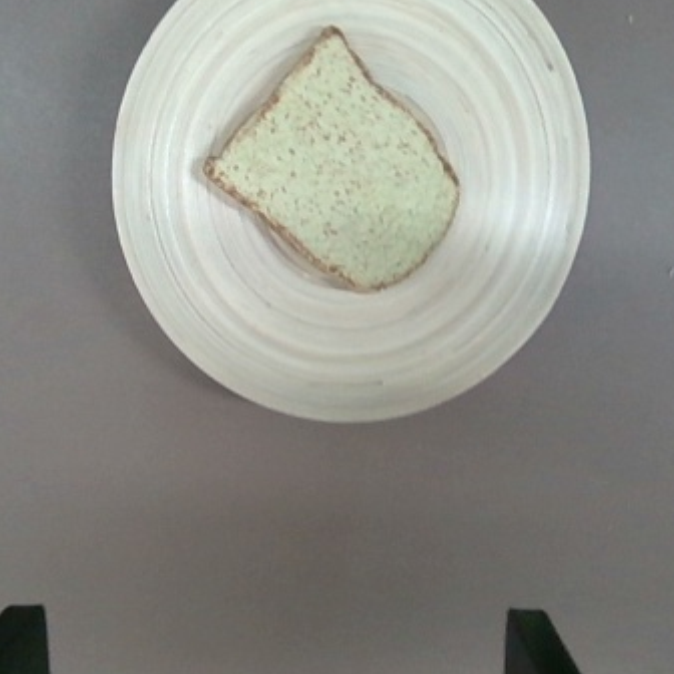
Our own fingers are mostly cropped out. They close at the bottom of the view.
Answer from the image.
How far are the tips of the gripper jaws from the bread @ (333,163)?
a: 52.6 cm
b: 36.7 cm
b

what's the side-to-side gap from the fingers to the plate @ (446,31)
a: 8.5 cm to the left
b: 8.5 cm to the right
b

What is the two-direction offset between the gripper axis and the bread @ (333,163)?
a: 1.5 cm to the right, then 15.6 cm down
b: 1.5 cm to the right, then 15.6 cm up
b

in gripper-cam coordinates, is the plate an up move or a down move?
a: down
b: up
b

